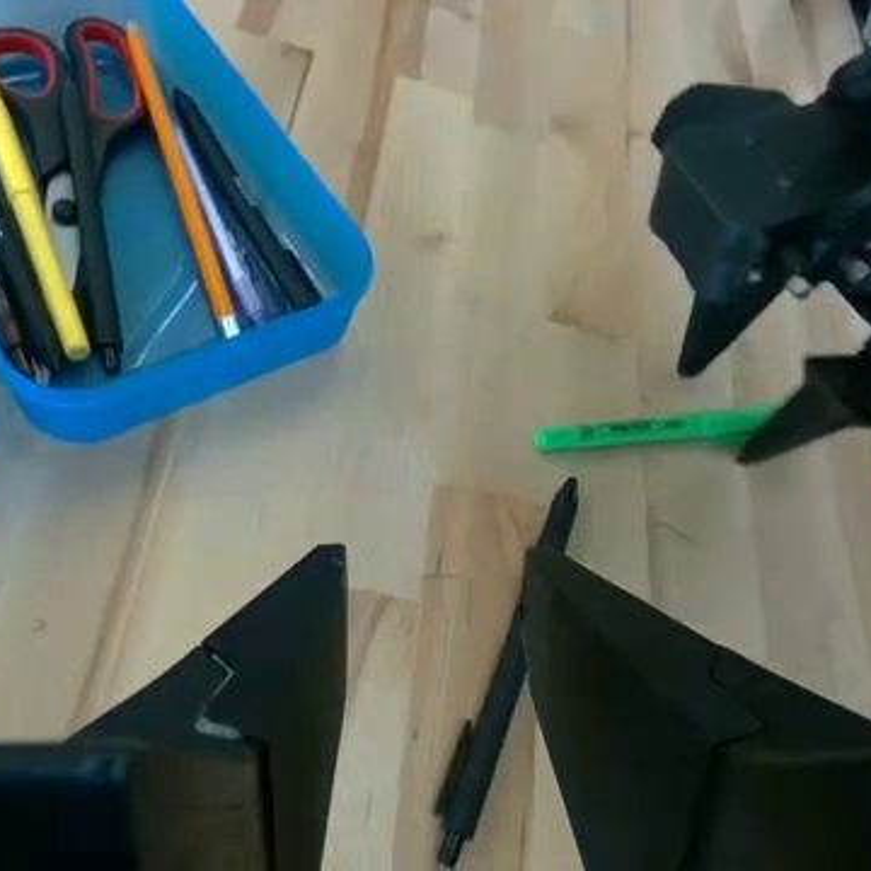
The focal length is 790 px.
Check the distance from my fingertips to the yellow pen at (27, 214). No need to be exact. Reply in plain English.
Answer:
Measured at the fingertips, my distance to the yellow pen at (27, 214) is 260mm.
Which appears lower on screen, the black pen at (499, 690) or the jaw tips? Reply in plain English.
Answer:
The black pen at (499, 690) is lower in the photo.
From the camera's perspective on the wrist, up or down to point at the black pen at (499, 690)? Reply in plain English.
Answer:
The gripper, to aim squarely at the black pen at (499, 690), must move in the image down.
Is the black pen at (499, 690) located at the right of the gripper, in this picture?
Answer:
Yes.
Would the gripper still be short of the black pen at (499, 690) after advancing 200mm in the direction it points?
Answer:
No.
